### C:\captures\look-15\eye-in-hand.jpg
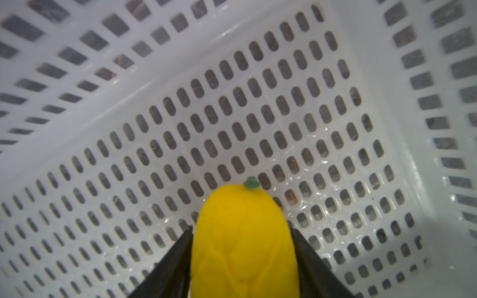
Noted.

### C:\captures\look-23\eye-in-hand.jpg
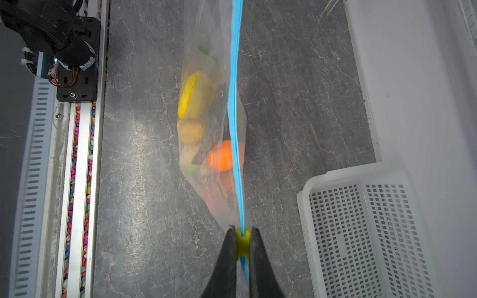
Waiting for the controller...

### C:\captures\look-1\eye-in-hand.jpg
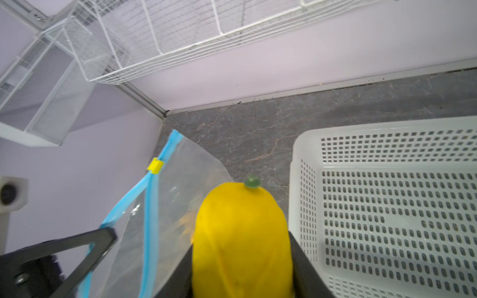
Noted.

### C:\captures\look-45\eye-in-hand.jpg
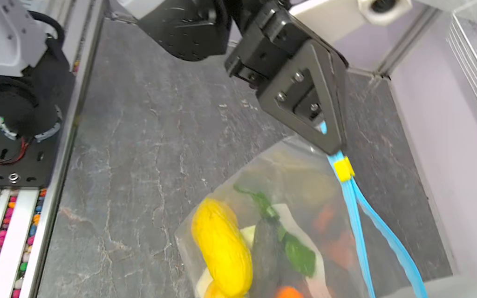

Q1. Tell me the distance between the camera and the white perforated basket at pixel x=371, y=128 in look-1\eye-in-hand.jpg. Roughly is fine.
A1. 30 cm

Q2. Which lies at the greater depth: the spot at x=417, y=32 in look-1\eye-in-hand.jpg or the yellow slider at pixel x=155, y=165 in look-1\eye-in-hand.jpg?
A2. the spot at x=417, y=32 in look-1\eye-in-hand.jpg

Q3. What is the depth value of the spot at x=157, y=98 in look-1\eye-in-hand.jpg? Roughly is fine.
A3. 73 cm

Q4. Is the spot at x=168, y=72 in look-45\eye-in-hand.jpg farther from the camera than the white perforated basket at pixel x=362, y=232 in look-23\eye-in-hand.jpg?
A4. yes

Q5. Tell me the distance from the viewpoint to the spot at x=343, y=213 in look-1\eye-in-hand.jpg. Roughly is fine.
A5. 36 cm

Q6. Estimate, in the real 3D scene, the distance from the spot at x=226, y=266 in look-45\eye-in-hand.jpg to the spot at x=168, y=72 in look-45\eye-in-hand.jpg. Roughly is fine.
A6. 44 cm

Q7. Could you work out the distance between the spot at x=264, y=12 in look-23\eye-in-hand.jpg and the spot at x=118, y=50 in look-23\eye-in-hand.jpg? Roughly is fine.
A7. 41 cm

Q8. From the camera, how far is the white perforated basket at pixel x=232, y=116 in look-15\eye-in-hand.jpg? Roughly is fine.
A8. 10 cm

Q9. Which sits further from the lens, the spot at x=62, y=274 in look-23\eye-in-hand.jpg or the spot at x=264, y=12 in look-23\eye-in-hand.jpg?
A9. the spot at x=264, y=12 in look-23\eye-in-hand.jpg

